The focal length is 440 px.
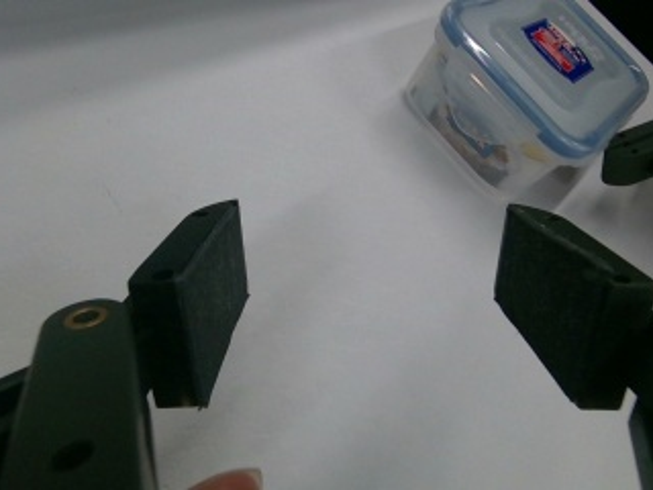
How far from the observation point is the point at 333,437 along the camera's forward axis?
0.14 meters

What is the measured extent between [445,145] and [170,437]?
18.0 centimetres

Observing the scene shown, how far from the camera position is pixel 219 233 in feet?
0.30

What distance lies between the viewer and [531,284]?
95mm

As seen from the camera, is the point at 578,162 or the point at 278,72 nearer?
the point at 578,162

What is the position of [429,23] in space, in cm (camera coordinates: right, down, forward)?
(6.6, -14.2, 28.1)

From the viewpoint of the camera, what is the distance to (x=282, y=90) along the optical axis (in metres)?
0.20

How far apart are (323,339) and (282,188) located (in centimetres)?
6.3

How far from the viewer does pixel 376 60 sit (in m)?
0.24

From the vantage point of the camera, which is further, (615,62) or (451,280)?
(615,62)

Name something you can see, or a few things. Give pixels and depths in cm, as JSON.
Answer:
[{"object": "box", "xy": [527, 92], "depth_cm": 18.4}]

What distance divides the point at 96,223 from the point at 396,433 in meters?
0.12

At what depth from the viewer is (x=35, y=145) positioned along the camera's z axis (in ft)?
0.49

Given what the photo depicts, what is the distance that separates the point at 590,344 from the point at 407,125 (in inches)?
6.68

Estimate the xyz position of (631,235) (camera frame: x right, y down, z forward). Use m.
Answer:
(0.183, -0.005, 0.257)

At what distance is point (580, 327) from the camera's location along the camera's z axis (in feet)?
0.26

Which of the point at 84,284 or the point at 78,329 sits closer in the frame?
the point at 78,329

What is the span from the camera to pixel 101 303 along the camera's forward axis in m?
0.08
